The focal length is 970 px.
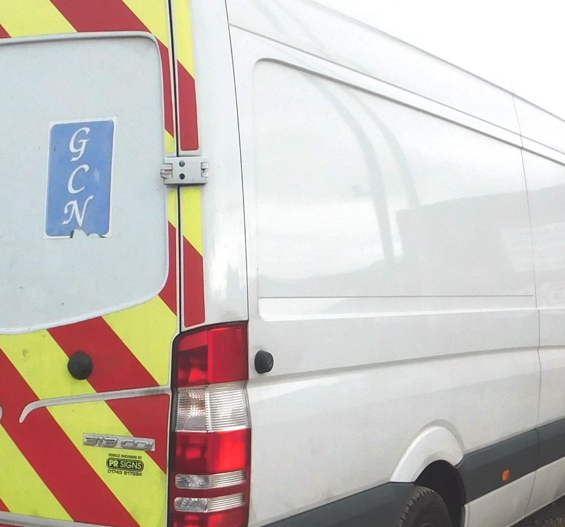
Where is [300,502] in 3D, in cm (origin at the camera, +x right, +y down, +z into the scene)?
(5, 68, 275)

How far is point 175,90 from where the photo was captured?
8.38ft

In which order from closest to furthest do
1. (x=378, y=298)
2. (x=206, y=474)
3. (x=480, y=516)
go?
(x=206, y=474)
(x=378, y=298)
(x=480, y=516)

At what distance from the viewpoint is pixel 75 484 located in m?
2.54

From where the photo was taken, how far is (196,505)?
96.0 inches

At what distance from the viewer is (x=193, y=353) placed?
2454 millimetres

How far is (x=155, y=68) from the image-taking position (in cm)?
259

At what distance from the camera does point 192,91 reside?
255cm

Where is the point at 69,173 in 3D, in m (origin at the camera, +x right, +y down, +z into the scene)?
(-0.58, -0.25, 2.63)

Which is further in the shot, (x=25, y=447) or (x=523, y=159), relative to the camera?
(x=523, y=159)

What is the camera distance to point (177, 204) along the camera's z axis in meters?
2.51

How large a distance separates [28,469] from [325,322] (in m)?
0.96

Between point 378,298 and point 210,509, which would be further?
point 378,298

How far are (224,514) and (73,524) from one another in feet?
1.37

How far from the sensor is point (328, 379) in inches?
114

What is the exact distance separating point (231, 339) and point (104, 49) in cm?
87

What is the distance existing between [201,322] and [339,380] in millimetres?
655

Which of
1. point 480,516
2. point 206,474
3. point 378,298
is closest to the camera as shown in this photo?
point 206,474

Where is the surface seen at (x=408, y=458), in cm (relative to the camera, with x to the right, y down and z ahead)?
(43, 67, 334)

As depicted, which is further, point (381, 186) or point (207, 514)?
point (381, 186)

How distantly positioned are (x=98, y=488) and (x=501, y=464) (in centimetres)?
212

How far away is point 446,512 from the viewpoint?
3621 millimetres

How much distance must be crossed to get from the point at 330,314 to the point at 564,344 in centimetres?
230
